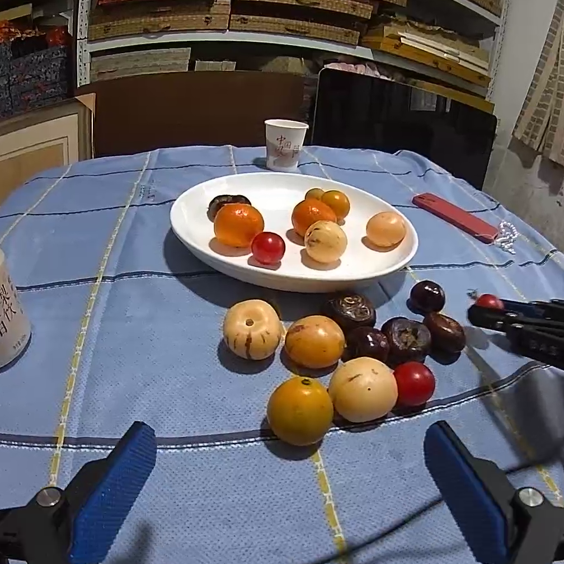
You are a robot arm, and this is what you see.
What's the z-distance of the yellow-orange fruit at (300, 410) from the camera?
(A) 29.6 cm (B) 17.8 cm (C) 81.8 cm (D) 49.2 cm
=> B
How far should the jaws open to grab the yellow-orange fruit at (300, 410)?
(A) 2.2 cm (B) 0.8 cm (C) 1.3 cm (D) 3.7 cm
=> D
